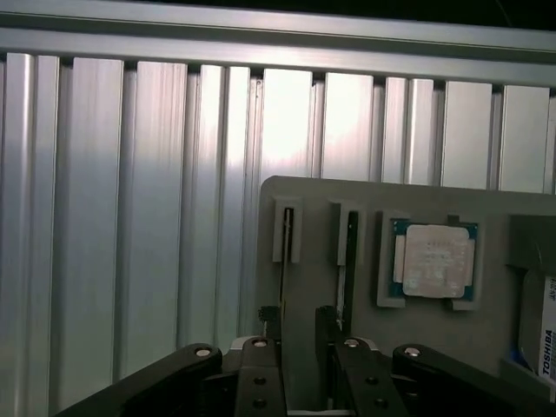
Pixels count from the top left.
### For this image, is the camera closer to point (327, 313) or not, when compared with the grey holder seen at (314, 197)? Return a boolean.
True

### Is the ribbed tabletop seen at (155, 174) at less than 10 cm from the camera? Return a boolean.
False

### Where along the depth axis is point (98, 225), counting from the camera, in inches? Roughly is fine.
The camera is 8 in from point (98, 225).

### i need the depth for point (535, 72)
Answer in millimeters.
Approximately 225 mm.

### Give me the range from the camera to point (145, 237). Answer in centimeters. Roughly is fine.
22 cm or so.

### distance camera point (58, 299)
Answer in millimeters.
Close to 215 mm.

